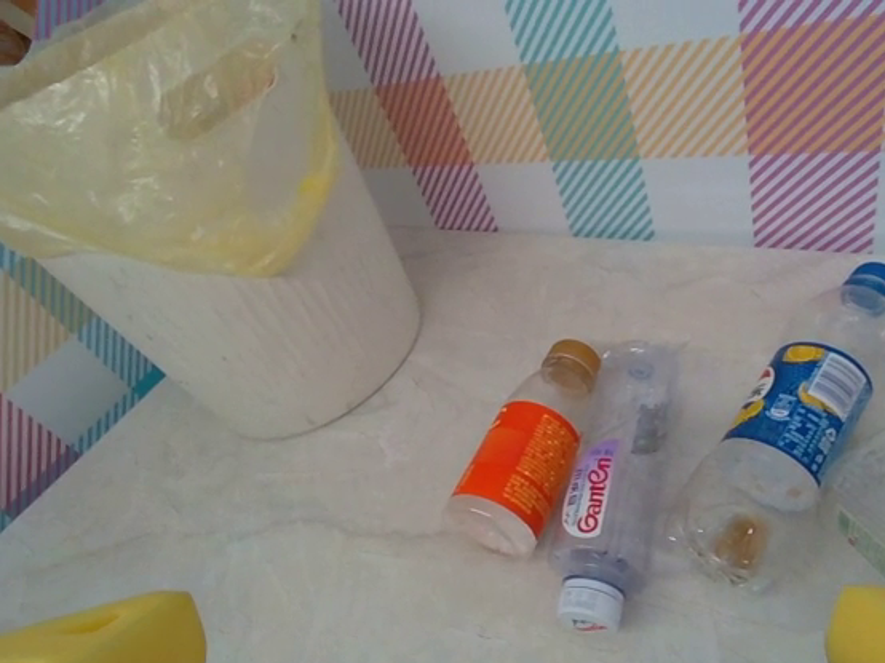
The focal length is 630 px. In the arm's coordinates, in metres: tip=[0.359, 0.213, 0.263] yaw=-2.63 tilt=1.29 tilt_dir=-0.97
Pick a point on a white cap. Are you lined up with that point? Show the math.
White cap: at (591, 606)
Where the gripper would land if lowered vertically: below the picture
Offset right in the picture ≈ -0.024 m
Offset up in the picture ≈ 0.109 m
Picture right, in the arm's axes = (cos(yaw), sin(yaw)) = (cos(-2.63), sin(-2.63)) = (-0.872, -0.490)
Picture up, in the arm's axes = (-sin(yaw), cos(yaw)) = (0.490, -0.872)
Move = offset right × picture right + offset up × picture up = -0.024 × (-0.872, -0.490) + 0.109 × (0.490, -0.872) = (0.074, -0.083) m
Target = tip + move = (0.359, 0.213) + (0.074, -0.083) = (0.433, 0.130) m
Length of the move = √(0.074² + (-0.083)²) = 0.111 m
Lined up (within 0.02 m)? 0.111 ≥ 0.02, so no
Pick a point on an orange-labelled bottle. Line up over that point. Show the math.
Orange-labelled bottle: at (502, 502)
Where the gripper would land if lowered vertically: below the picture
Offset right in the picture ≈ -0.064 m
Offset up in the picture ≈ 0.168 m
Picture right, in the arm's axes = (cos(yaw), sin(yaw)) = (cos(-2.63), sin(-2.63)) = (-0.872, -0.490)
Picture up, in the arm's axes = (-sin(yaw), cos(yaw)) = (0.490, -0.872)
Move = offset right × picture right + offset up × picture up = -0.064 × (-0.872, -0.490) + 0.168 × (0.490, -0.872) = (0.138, -0.115) m
Target = tip + move = (0.359, 0.213) + (0.138, -0.115) = (0.497, 0.098) m
Length of the move = √(0.138² + (-0.115)²) = 0.180 m
Lined up to begin with (within 0.02 m)? 0.180 ≥ 0.02, so no
